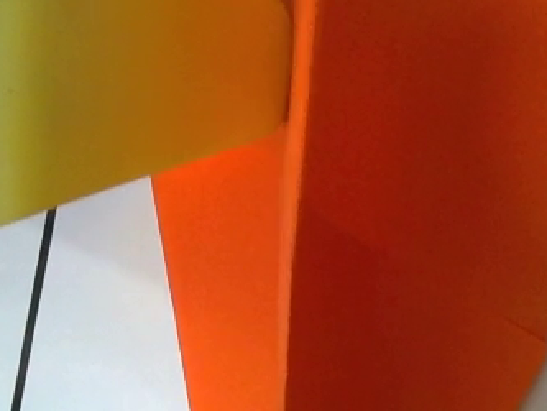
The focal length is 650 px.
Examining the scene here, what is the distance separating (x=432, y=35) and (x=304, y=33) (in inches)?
0.82

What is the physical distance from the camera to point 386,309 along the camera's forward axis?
3.96 inches

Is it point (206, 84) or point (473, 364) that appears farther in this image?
point (473, 364)

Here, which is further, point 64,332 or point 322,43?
point 64,332

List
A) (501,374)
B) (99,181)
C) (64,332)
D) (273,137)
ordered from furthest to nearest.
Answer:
(64,332)
(273,137)
(501,374)
(99,181)

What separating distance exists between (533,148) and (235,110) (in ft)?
0.15

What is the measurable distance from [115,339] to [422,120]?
0.283 ft

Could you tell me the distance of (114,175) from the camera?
0.209 feet

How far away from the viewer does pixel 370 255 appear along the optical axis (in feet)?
0.34

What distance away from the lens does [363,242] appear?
103 mm

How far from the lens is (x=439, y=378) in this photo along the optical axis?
0.10 m

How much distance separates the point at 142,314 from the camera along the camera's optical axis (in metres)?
0.14

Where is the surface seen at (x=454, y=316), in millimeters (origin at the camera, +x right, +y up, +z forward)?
(27, -17, 96)

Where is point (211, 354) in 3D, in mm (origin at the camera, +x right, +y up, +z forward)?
(-12, -29, 126)

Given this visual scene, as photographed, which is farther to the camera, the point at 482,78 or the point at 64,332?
the point at 64,332

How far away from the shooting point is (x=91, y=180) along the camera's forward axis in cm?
6.2

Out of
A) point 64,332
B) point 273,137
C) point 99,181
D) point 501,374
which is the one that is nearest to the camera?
point 99,181

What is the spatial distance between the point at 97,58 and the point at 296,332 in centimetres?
6.1

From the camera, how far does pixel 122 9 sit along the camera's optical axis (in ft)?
0.20

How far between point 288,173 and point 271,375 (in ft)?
0.12

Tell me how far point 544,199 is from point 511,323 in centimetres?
1.8

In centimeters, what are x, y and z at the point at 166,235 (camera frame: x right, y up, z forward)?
(-2.2, -0.7, 13.6)

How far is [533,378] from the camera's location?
0.298ft
